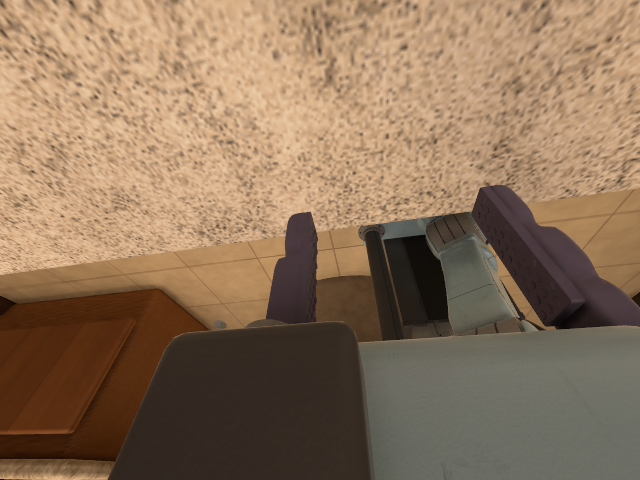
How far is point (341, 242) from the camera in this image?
1.76 metres

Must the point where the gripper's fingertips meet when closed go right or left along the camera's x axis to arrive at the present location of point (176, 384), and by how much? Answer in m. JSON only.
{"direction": "left", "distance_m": 0.018}

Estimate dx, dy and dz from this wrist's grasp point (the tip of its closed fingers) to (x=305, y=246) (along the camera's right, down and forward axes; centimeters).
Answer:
(-0.4, 1.1, -2.1)

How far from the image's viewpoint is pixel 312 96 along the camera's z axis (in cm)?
26.3

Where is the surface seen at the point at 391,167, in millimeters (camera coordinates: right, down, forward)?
(95, -96, 323)

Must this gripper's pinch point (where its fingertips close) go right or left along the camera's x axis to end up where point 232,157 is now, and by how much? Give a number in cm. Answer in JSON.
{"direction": "left", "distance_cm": 11.1}

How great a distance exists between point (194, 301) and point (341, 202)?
96.92 inches

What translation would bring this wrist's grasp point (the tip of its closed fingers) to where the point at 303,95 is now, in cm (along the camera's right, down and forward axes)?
(-1.6, -14.8, 14.4)

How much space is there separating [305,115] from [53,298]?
338.3cm

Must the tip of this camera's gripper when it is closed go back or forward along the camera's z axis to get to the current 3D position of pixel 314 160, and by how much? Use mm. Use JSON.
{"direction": "forward", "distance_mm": 198}

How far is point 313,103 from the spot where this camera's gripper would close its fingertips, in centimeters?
20.7

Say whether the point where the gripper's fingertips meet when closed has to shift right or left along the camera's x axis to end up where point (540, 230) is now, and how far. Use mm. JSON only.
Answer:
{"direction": "right", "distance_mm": 76}

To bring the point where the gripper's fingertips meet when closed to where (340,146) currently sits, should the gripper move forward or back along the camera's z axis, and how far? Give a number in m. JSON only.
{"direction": "forward", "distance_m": 0.184}

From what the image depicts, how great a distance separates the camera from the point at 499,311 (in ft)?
0.90

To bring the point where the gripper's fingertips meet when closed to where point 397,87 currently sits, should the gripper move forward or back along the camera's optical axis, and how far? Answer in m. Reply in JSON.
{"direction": "forward", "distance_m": 0.138}

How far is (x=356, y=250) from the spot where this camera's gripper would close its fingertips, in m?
1.73

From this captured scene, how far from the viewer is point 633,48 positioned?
0.23 m

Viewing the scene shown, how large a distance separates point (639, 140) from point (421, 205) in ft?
0.83

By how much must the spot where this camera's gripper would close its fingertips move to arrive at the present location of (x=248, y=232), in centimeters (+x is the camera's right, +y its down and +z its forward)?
(-11.9, -0.5, 29.3)

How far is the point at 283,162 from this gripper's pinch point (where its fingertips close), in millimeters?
226
